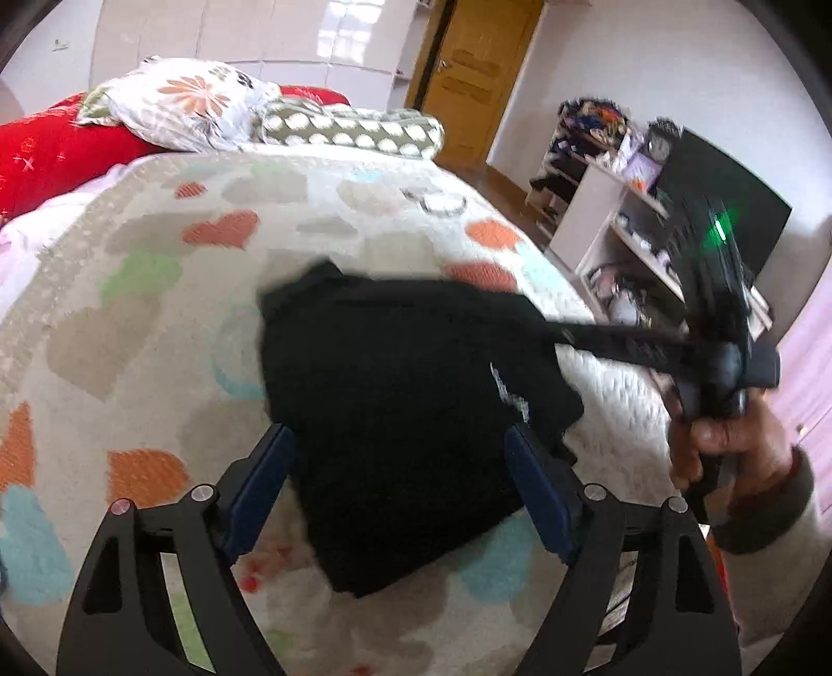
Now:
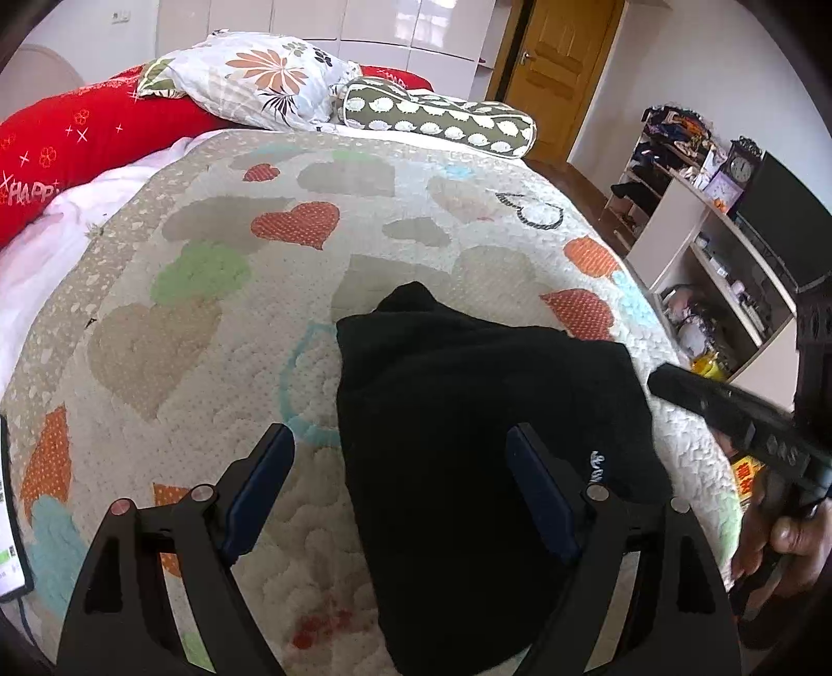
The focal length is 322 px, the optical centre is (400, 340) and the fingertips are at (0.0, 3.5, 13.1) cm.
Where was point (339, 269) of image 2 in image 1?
[259, 262]
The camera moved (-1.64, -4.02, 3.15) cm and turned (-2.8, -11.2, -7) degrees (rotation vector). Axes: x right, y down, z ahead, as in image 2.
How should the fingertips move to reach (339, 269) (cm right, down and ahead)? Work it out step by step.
Same point in image 1: (259, 262)
Lens distortion: too large to triangulate
Depth by eye ≈ 26.2 cm
Right of the camera ≈ -5.1 cm
Down from the camera ≈ -6.0 cm
From the fingertips = (right, down, depth) - fingertips = (-5.1, -6.0, 26.2) - (0.0, 3.5, 13.1) = (-5.1, -9.5, 13.1) cm
Between the fingers? no
